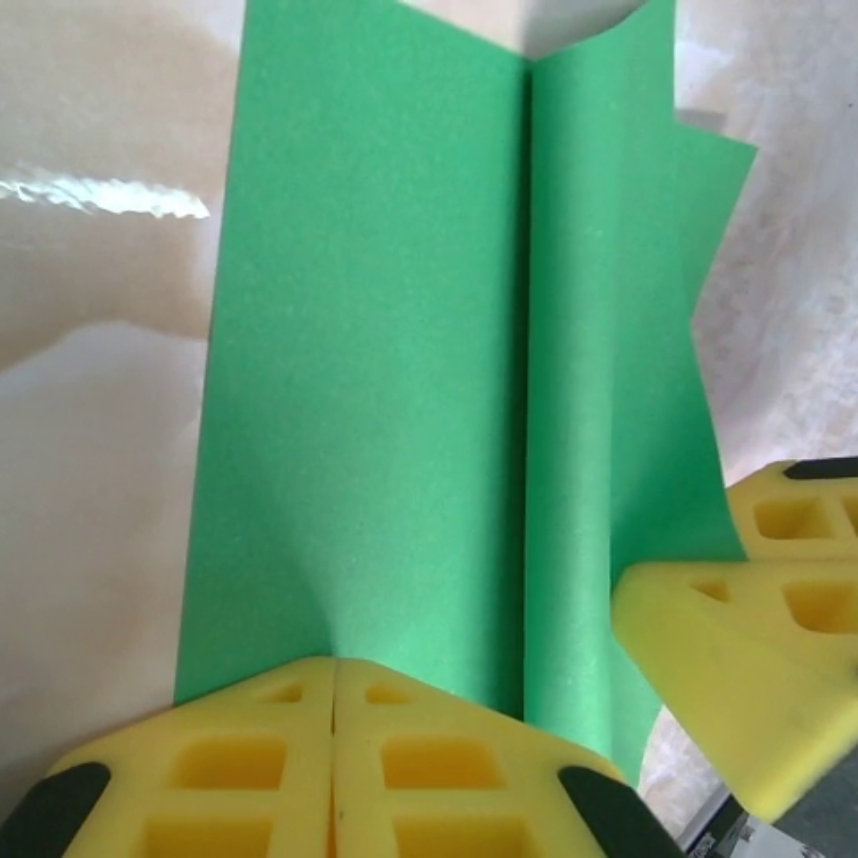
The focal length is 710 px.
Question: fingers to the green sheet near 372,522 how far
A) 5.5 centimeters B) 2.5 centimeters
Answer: B

